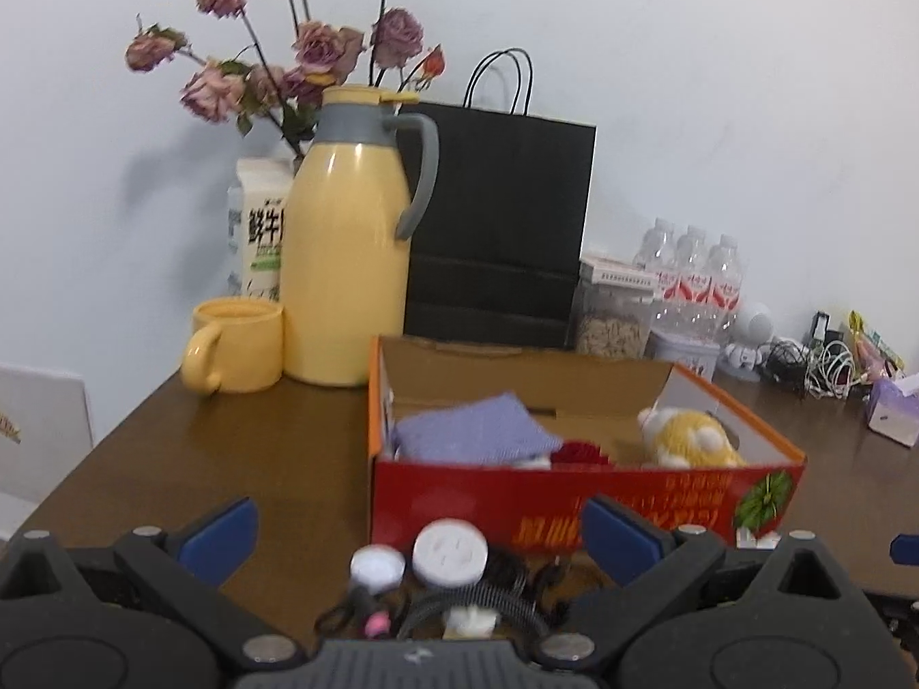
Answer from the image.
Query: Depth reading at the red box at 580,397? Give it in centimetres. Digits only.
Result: 51.8
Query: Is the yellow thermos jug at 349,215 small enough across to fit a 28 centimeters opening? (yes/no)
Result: Yes
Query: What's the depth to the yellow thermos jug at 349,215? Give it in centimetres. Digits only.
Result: 47.8
